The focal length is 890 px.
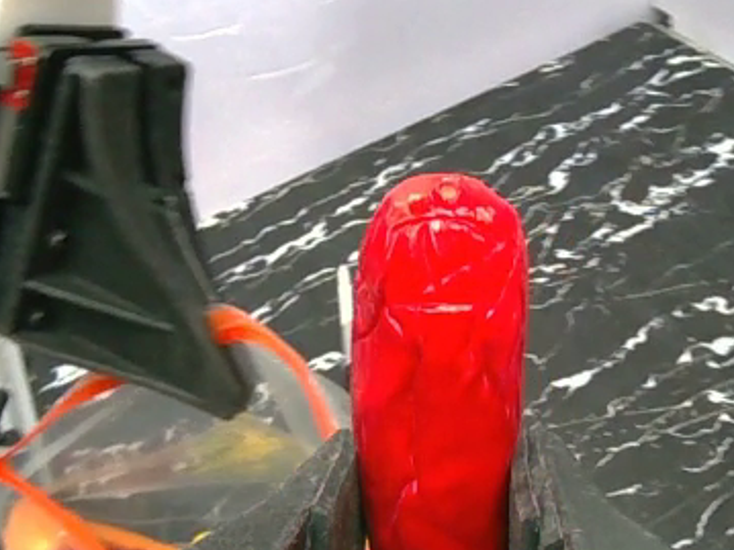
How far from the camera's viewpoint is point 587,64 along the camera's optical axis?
0.925 m

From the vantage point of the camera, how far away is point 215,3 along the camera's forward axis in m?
0.822

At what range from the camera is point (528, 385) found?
623mm

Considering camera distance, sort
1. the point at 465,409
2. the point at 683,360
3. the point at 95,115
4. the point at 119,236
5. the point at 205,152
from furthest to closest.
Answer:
the point at 205,152, the point at 683,360, the point at 119,236, the point at 95,115, the point at 465,409

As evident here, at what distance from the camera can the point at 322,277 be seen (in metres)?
0.770

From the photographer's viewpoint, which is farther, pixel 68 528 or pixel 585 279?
pixel 585 279

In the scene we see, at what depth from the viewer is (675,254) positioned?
2.248ft

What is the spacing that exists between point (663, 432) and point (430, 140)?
421 mm

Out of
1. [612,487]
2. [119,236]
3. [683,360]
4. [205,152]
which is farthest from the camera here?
[205,152]

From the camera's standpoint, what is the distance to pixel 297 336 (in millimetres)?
722

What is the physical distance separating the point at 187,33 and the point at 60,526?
0.570 metres

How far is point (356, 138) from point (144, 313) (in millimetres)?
629

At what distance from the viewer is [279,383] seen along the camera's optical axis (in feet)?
1.009

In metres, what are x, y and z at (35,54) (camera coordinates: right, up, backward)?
(-0.092, 0.062, -0.270)

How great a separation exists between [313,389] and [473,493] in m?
0.184

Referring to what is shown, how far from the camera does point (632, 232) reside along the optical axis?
717 millimetres

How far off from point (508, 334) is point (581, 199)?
67.2 centimetres

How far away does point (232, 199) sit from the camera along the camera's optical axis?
0.890 meters

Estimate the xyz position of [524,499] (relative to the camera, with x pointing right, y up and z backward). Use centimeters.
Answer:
(2.0, -2.8, -10.7)

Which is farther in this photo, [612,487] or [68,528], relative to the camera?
[612,487]

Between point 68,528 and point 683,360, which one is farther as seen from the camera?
point 683,360

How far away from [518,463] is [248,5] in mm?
769

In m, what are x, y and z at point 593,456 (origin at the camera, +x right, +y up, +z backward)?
(0.150, -0.120, -0.565)
